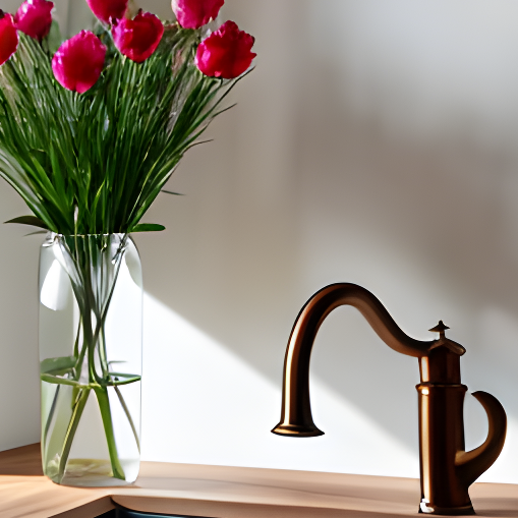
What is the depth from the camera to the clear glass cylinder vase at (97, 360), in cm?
128.6
